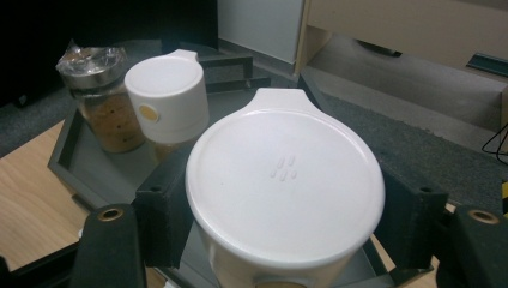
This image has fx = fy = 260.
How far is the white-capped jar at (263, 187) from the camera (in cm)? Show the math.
True span ≈ 5.8 cm
Opposite edges: (186, 187), (383, 187)
Apparent span = 383 − 186 = 197 px
Distance from the camera = focal length × true span / apparent span = 260 × 5.8 / 197 = 7.7 cm
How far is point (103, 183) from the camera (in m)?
0.281
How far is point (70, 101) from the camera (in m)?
1.511
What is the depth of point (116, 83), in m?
0.248
